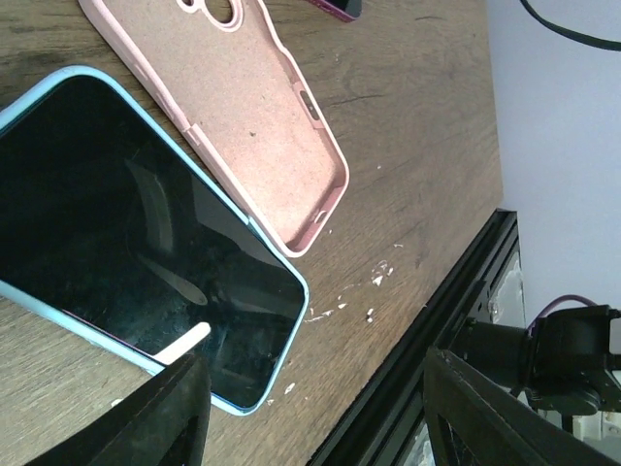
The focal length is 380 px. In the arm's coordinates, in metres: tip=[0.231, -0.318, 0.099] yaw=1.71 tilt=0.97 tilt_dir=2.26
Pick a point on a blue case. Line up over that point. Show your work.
Blue case: at (24, 102)
Spot straight below the gripper: (156, 329)
Offset right in the image ≈ -0.042 m
Offset up in the image ≈ 0.075 m
Image right, in the arm's axes = (cos(yaw), sin(yaw)) = (cos(1.71), sin(1.71)) = (-0.139, 0.990)
Image up, in the arm's axes = (-sin(yaw), cos(yaw)) = (-0.990, -0.139)
Move = offset right × image right + offset up × image up = -0.042 × (-0.139, 0.990) + 0.075 × (-0.990, -0.139) = (-0.068, -0.052) m
Target = tip + move = (0.231, -0.318) + (-0.068, -0.052) = (0.163, -0.370) m
Length of the move = √((-0.068)² + (-0.052)²) = 0.086 m
Lined up to begin with (within 0.02 m)? 0.086 ≥ 0.02, so no
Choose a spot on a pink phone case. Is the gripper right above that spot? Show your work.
Pink phone case: at (227, 82)
Spot straight below the gripper: (156, 329)
Offset right in the image ≈ 0.040 m
Offset up in the image ≈ 0.110 m
Image right, in the arm's axes = (cos(yaw), sin(yaw)) = (cos(1.71), sin(1.71)) = (-0.139, 0.990)
Image up, in the arm's axes = (-sin(yaw), cos(yaw)) = (-0.990, -0.139)
Move = offset right × image right + offset up × image up = 0.040 × (-0.139, 0.990) + 0.110 × (-0.990, -0.139) = (-0.114, 0.024) m
Target = tip + move = (0.231, -0.318) + (-0.114, 0.024) = (0.117, -0.294) m
Length of the move = √((-0.114)² + 0.024²) = 0.116 m
Lined up (within 0.02 m)? 0.116 ≥ 0.02, so no
